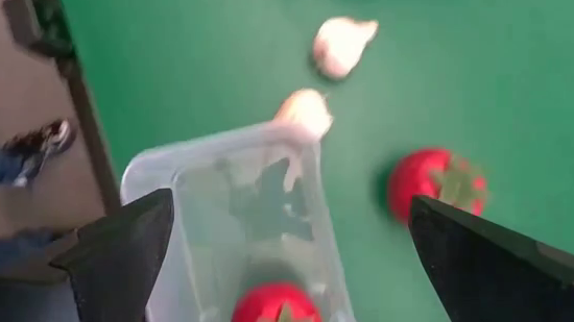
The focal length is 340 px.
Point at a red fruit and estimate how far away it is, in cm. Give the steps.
Location: (277, 310)
Endpoints: (236, 307), (315, 307)
Size in pixels = 315 - 236 = 79 px
Actual size ~ 6.0 cm
Depth = focal length * actual size / size in pixels = 340 * 6.0 / 79 = 25.8 cm
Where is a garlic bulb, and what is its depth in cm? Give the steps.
Location: (343, 36)
Endpoints: (321, 72), (354, 20)
Size in pixels = sqrt((354 - 321)**2 + (72 - 20)**2) = 62 px
Actual size ~ 5.2 cm
Depth = focal length * actual size / size in pixels = 340 * 5.2 / 62 = 28.5 cm
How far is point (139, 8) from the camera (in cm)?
33.0
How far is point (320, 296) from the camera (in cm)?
30.1
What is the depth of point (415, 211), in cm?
10.4
